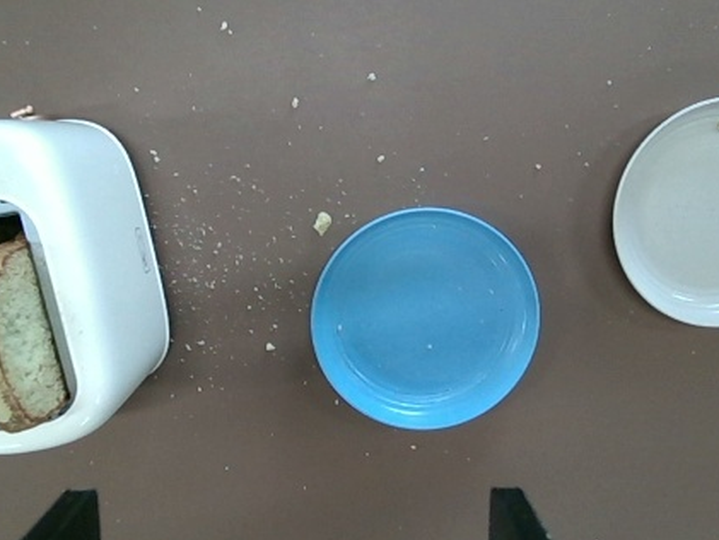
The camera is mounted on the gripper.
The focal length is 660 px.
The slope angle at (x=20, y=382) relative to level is 85 degrees.
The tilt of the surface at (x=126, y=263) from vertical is 0 degrees.
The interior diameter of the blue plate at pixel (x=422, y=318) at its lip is 18.6 cm.
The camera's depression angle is 79 degrees.
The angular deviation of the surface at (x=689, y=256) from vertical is 84 degrees.
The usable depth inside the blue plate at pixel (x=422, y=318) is 1.7 cm.
